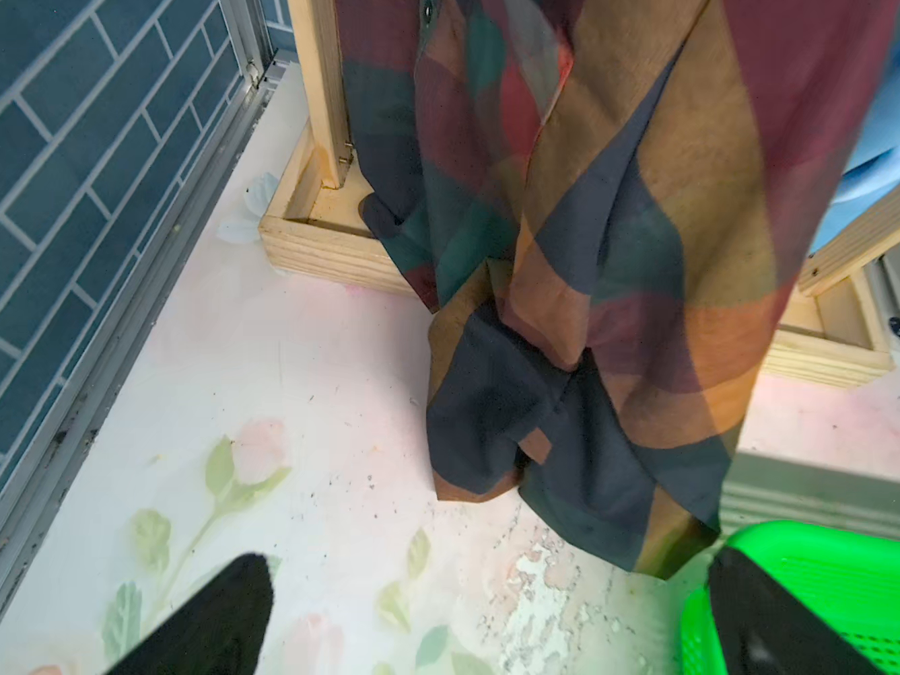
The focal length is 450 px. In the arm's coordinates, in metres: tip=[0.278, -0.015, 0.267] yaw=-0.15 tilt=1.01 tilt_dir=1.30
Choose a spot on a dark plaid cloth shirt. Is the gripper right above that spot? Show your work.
Dark plaid cloth shirt: at (625, 182)
Spot straight below the gripper: (417, 574)
Offset right in the picture ≈ 0.051 m
Offset up in the picture ≈ 0.111 m
Picture right, in the arm's axes = (cos(yaw), sin(yaw)) = (cos(-0.15), sin(-0.15)) = (0.989, -0.149)
Picture up, in the arm's axes = (-sin(yaw), cos(yaw)) = (0.149, 0.989)
Move = offset right × picture right + offset up × picture up = 0.051 × (0.989, -0.149) + 0.111 × (0.149, 0.989) = (0.067, 0.102) m
New position = tip + move = (0.278, -0.015) + (0.067, 0.102) = (0.345, 0.087) m
Length of the move = √(0.067² + 0.102²) = 0.122 m
Lined up (within 0.02 m)? 0.122 ≥ 0.02, so no
